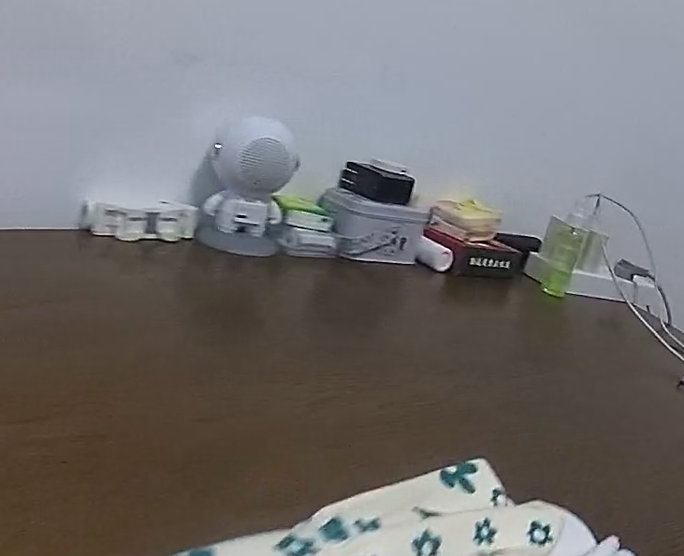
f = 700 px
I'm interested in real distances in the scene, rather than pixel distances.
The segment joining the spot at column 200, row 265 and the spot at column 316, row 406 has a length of 25.0cm.
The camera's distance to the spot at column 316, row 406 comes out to 40.3cm.
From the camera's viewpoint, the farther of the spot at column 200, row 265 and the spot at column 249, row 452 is the spot at column 200, row 265.
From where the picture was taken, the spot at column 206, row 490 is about 29.6cm away.
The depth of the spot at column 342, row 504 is 27.8cm.
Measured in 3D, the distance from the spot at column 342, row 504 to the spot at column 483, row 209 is 65.1cm.
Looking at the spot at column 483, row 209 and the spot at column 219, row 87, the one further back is the spot at column 483, row 209.
